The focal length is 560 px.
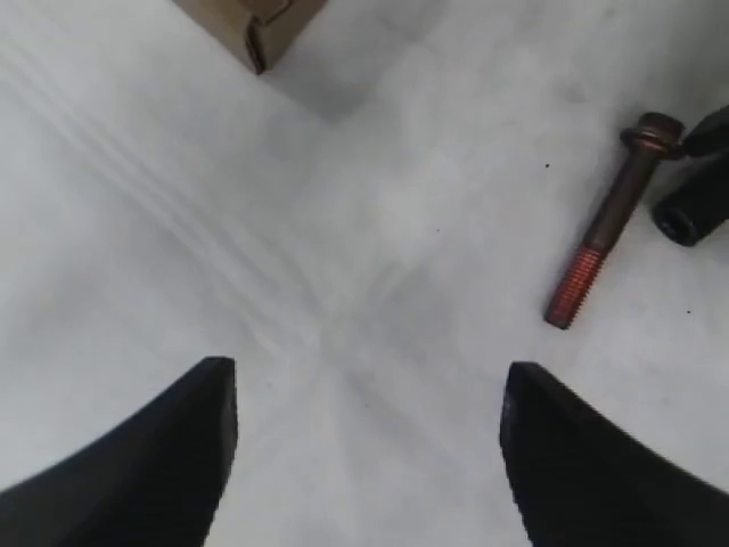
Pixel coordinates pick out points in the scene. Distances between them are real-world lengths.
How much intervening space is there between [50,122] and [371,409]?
0.444ft

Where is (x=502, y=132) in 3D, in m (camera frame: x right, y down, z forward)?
(0.046, -0.039, 0.188)

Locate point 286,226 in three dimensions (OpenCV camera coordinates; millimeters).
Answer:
(-26, -7, 182)

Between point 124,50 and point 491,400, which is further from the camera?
point 491,400

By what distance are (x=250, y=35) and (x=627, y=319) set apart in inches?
6.05

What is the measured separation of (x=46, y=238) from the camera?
174 mm

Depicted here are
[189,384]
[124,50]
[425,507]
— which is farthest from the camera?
[425,507]

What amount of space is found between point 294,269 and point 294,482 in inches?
2.80

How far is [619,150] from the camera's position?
0.193 meters

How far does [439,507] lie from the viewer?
7.65 inches

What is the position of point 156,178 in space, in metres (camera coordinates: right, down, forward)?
(-0.065, -0.022, 0.177)

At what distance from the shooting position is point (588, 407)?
9.7 centimetres

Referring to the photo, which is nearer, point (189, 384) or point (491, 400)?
point (189, 384)

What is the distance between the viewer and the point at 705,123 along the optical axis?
17.3 centimetres

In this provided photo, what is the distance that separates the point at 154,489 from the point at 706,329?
0.195 meters

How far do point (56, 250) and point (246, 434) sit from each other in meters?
0.083

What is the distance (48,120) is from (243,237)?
0.067 meters

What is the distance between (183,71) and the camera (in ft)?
0.575

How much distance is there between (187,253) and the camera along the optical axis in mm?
179

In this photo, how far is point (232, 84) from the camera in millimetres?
177

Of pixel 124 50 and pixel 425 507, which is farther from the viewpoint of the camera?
pixel 425 507

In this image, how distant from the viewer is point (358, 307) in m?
0.187

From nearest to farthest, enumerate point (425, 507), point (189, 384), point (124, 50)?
point (189, 384) < point (124, 50) < point (425, 507)
